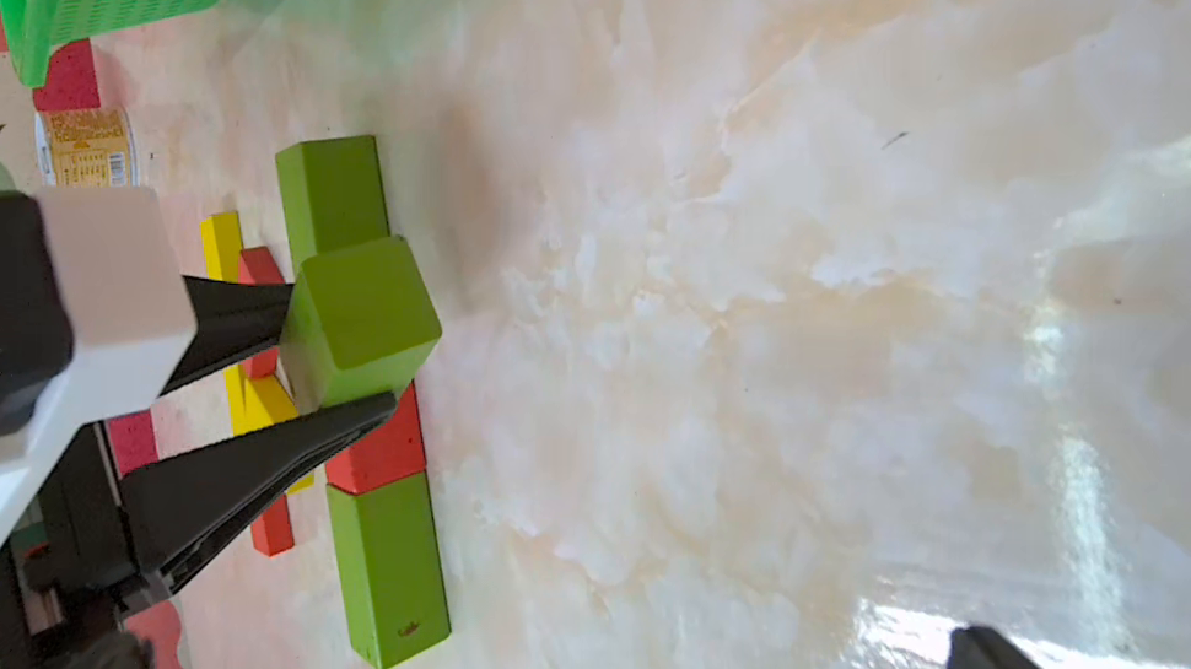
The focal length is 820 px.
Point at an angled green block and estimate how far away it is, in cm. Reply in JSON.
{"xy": [332, 188], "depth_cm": 30.0}
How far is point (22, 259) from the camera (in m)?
0.145
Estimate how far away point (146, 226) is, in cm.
15.7
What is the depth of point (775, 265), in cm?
17.3
